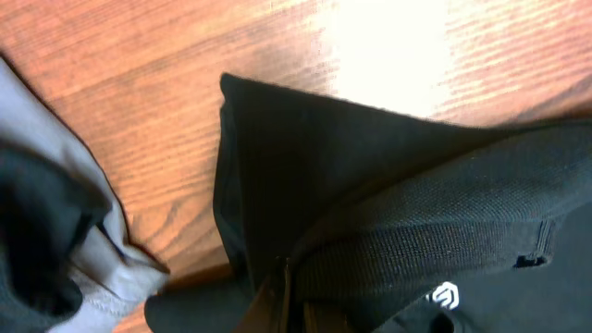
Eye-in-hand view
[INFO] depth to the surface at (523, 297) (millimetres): 186
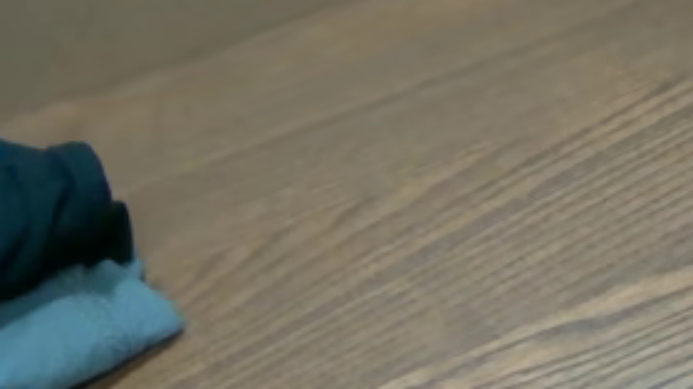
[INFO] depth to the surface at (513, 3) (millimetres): 559
